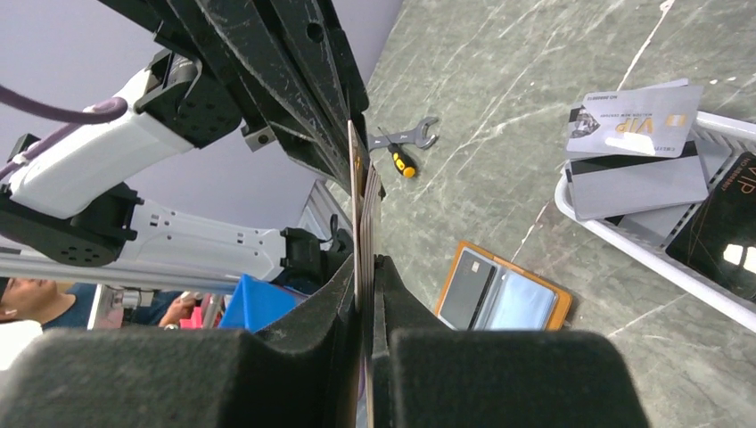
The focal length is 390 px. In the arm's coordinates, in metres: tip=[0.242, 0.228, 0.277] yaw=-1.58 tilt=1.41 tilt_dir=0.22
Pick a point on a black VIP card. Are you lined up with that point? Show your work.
Black VIP card: pixel (712, 245)
Where the gripper would land if lowered vertically: (664, 320)
Error right in the image ≈ 0.048 m
Error up in the image ≈ 0.043 m
Image right, in the arm's axes = (cos(yaw), sin(yaw)) = (cos(-1.58), sin(-1.58)) = (-0.009, -1.000)
Image up, in the arm's axes = (-sin(yaw), cos(yaw)) = (1.000, -0.009)
Move = error right × image right + error up × image up = 0.048 × (-0.009, -1.000) + 0.043 × (1.000, -0.009) = (0.043, -0.048) m
Target = tip + move = (0.242, 0.228) + (0.043, -0.048) = (0.285, 0.180) m
Length of the move = √(0.043² + (-0.048)²) = 0.064 m
Lined up (within 0.02 m)? 0.064 ≥ 0.02, so no
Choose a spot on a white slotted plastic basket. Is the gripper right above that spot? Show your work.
White slotted plastic basket: pixel (726, 131)
Where the gripper would land if lowered vertically: (664, 320)
Error right in the image ≈ 0.081 m
Error up in the image ≈ 0.107 m
Image right, in the arm's axes = (cos(yaw), sin(yaw)) = (cos(-1.58), sin(-1.58)) = (-0.009, -1.000)
Image up, in the arm's axes = (-sin(yaw), cos(yaw)) = (1.000, -0.009)
Move = error right × image right + error up × image up = 0.081 × (-0.009, -1.000) + 0.107 × (1.000, -0.009) = (0.106, -0.082) m
Target = tip + move = (0.242, 0.228) + (0.106, -0.082) = (0.348, 0.146) m
Length of the move = √(0.106² + (-0.082)²) = 0.134 m
Lined up (within 0.02 m)? 0.134 ≥ 0.02, so no
